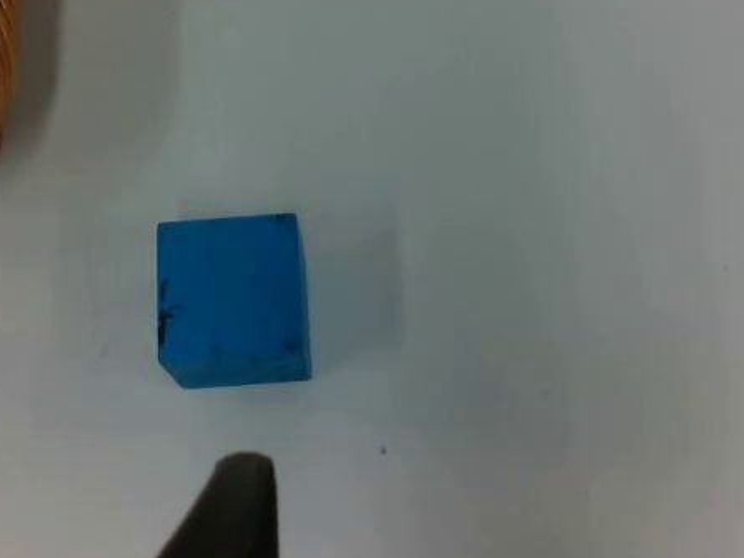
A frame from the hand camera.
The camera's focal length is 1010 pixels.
Q1. In terms of width, is the blue block located at (x=233, y=328) smaller than 10 cm? Return a boolean.
A1. true

Q2. Which lateral direction should the blue block located at (x=233, y=328) be displaced in so that it is horizontally centred in the frame, the camera remaining stationary?
A2. right

